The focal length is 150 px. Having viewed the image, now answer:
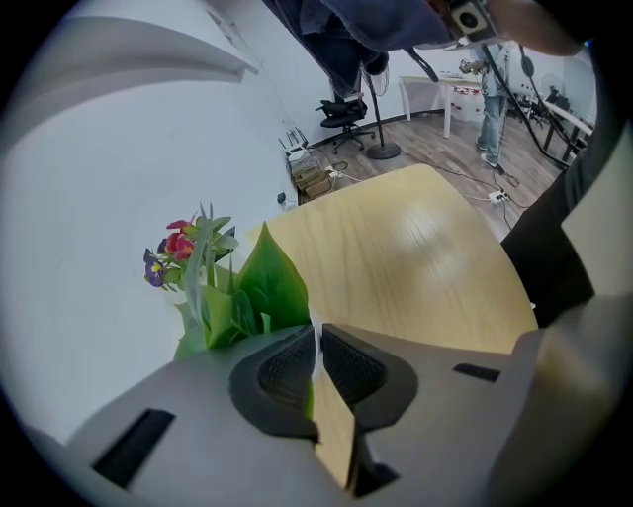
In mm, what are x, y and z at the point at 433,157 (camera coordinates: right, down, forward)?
(1234, -1000, 1180)

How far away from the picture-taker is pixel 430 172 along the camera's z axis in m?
0.244

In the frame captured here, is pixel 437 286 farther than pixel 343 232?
No

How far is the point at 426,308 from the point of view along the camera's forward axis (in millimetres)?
155

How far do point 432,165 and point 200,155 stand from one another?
5.938ft

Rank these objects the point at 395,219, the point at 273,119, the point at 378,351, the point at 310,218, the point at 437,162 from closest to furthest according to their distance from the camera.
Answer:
the point at 378,351 < the point at 395,219 < the point at 310,218 < the point at 437,162 < the point at 273,119

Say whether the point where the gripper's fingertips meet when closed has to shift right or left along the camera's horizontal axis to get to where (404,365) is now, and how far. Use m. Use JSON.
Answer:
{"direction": "right", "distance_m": 0.026}

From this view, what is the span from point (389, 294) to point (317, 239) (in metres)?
0.147

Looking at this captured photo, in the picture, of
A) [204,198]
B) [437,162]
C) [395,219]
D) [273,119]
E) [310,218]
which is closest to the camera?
[395,219]

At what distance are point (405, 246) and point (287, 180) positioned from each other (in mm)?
1406

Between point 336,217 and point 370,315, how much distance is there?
6.97 inches

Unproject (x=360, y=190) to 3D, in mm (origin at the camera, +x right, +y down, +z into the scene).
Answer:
(88, -125, 283)

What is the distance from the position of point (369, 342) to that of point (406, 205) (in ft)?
0.799

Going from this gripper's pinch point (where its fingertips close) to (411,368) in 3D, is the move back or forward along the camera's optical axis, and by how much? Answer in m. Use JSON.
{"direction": "back", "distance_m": 0.068}

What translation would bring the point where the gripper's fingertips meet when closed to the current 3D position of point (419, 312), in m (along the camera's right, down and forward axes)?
(0.120, 0.021, 0.047)

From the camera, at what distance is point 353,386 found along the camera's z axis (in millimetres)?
66

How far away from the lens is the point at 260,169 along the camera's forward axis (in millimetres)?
871

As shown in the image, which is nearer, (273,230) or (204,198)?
(273,230)

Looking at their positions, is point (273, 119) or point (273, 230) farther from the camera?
point (273, 119)

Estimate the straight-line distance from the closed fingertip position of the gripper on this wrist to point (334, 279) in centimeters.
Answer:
11.0

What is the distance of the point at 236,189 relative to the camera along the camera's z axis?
0.595 metres

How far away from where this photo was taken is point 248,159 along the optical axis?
0.752 meters

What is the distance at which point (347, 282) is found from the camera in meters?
0.209

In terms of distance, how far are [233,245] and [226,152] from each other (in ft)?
2.128

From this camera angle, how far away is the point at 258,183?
0.804 meters

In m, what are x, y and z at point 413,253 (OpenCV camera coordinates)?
(0.139, 0.002, 0.192)

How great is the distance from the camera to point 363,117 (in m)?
1.435
